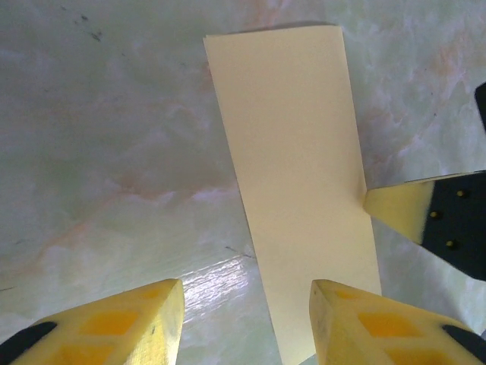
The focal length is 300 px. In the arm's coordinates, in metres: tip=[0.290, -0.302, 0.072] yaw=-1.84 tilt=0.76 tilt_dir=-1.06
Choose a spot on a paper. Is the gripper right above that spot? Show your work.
Paper: pixel (281, 80)
Spot straight below the gripper: (181, 244)
Gap right in the picture: about 0.058 m
Gap up in the picture: about 0.088 m
Picture right, in the arm's axes = (cos(yaw), sin(yaw)) = (cos(-1.84), sin(-1.84)) = (-0.266, -0.964)
Picture up, in the arm's axes = (-sin(yaw), cos(yaw)) = (0.964, -0.266)
Move = gap right * picture right + gap up * picture up = 0.058 * (-0.266, -0.964) + 0.088 * (0.964, -0.266) = (0.069, -0.079) m
New position = tip + move = (0.290, -0.302) + (0.069, -0.079) = (0.359, -0.381) m
Distance to move = sqrt(0.069^2 + (-0.079)^2) = 0.105 m
Lined up (within 0.02 m)? 0.105 >= 0.02, so no
